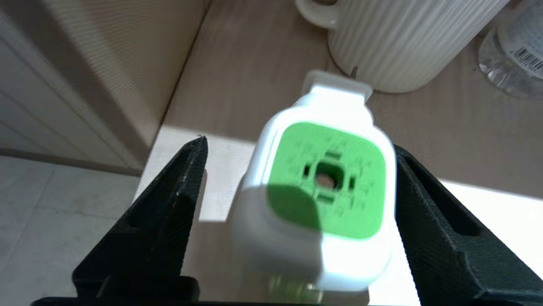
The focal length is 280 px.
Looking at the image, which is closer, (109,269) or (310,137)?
(109,269)

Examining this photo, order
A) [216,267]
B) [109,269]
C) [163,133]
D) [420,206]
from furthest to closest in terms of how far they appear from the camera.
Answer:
[163,133], [216,267], [420,206], [109,269]

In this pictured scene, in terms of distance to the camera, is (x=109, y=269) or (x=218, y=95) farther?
(x=218, y=95)

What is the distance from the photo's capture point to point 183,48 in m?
0.197

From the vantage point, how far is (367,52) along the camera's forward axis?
7.23 inches

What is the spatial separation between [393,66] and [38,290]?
110.6 centimetres

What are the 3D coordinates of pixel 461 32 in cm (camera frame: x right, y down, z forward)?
(10.9, -7.2, 15.7)

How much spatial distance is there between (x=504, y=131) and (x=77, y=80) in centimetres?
27.5

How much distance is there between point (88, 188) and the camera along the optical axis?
939mm

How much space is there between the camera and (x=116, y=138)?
0.543ft

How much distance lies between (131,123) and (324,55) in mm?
152

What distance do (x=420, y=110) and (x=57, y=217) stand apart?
1096 mm

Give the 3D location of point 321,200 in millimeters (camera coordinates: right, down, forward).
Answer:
(15, 13, 82)

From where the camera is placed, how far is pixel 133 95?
145 millimetres

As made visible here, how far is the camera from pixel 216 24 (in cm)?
22.5

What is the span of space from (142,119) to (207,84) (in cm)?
5.9

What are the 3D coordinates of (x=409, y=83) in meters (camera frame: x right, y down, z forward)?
(0.099, -0.053, 0.197)

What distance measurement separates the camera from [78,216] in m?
0.909

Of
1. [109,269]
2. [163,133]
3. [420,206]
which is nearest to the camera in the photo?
[109,269]

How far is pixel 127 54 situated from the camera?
132 millimetres

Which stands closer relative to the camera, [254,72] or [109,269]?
[109,269]

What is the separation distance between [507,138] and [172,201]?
0.241 m

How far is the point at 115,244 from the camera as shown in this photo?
0.232ft
